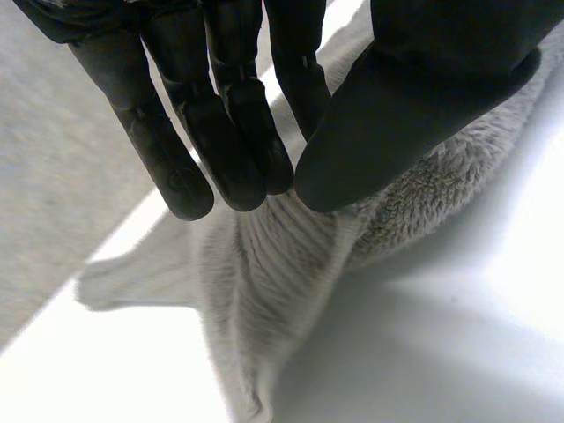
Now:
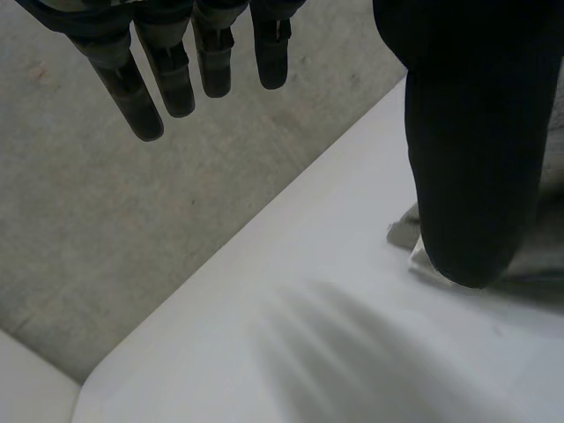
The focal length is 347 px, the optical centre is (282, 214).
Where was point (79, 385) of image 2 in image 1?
out of view
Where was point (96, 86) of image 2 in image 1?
out of view
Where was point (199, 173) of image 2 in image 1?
[54, 167]
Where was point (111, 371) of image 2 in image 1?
out of view
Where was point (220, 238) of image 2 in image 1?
[93, 241]
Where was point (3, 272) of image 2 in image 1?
out of view
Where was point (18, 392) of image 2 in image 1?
out of view
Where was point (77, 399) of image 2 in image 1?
out of view
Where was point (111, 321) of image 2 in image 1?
out of view
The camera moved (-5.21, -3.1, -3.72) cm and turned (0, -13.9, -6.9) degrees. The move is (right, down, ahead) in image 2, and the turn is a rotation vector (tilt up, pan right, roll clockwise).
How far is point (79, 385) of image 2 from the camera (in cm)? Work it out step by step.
Same point in image 1: out of view, so can't triangulate
Estimated depth ~ 58.7 cm
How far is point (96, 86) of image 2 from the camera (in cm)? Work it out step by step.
Same point in image 1: out of view, so can't triangulate
Estimated depth ~ 55.9 cm
